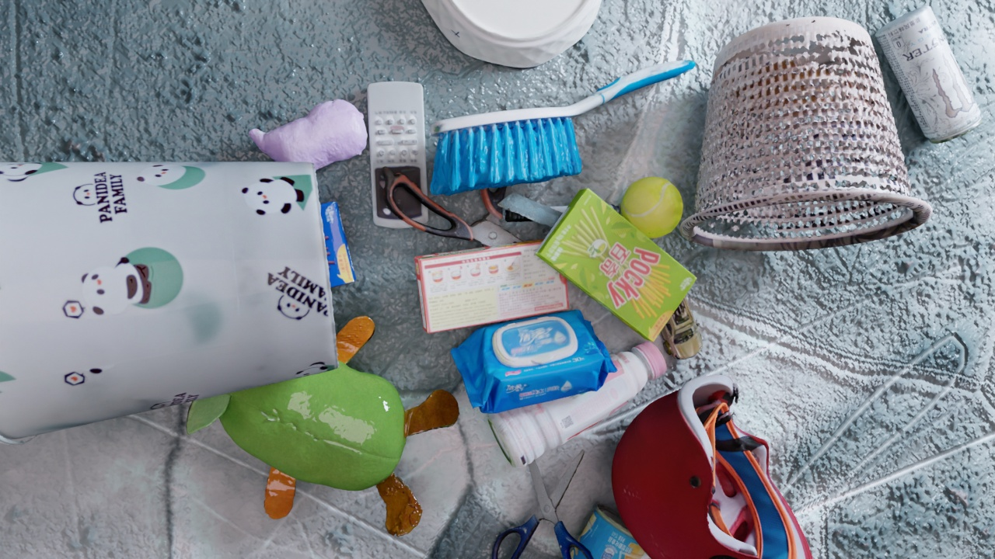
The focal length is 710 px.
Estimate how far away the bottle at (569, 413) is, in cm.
76.4
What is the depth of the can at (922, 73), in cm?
80.6
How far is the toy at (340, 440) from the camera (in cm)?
71.0
